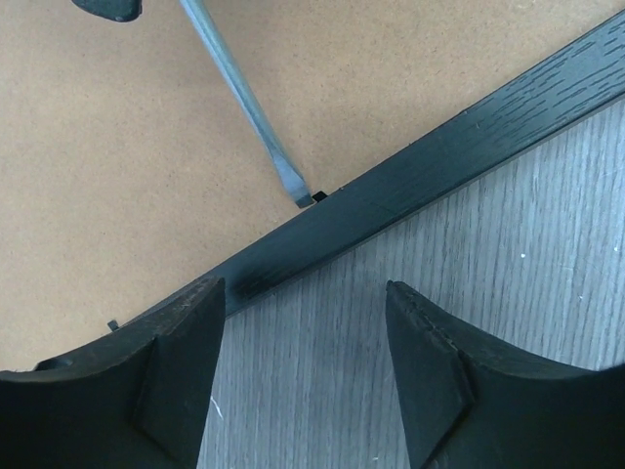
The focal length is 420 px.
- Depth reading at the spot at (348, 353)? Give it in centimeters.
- 16.5 centimetres
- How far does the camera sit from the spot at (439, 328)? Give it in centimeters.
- 9.5 centimetres
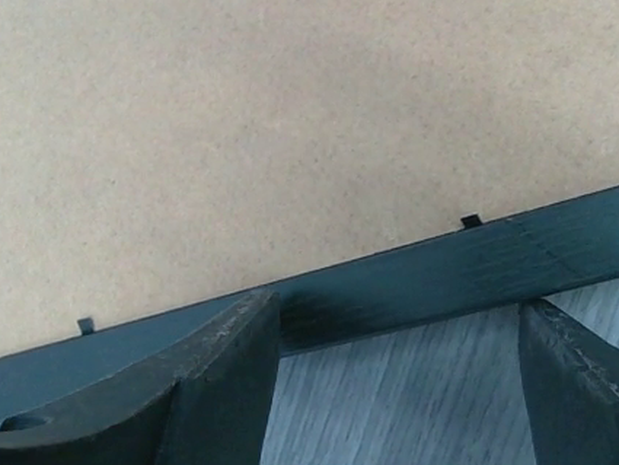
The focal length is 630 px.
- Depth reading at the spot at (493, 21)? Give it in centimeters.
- 14.3 centimetres
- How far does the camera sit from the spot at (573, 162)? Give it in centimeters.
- 13.4 centimetres
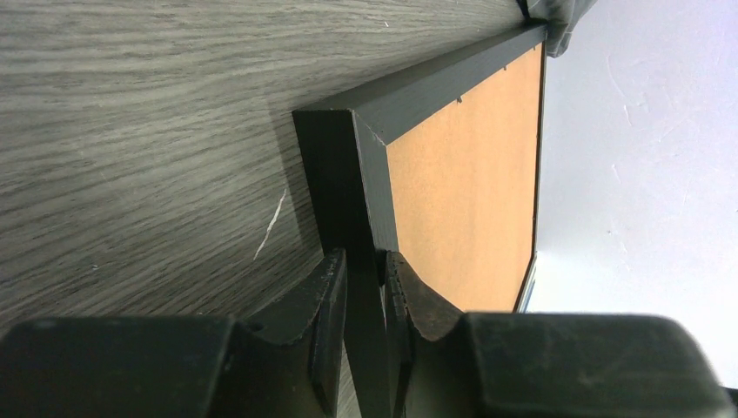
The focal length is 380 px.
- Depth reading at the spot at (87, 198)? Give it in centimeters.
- 8.0 centimetres
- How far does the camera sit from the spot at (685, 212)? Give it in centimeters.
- 64.5 centimetres
